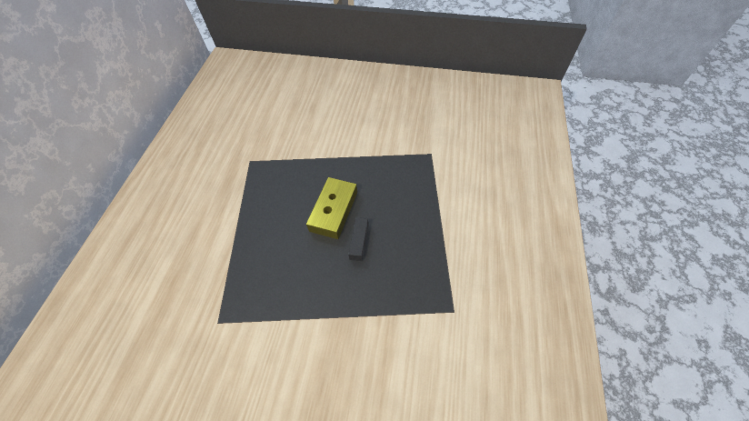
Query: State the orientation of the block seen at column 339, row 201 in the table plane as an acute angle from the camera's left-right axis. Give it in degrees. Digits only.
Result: 73
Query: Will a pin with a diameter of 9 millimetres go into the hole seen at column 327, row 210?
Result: Yes
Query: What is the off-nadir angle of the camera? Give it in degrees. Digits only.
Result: 31
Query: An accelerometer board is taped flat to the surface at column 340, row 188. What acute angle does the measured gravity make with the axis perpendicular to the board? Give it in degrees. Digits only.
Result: 0
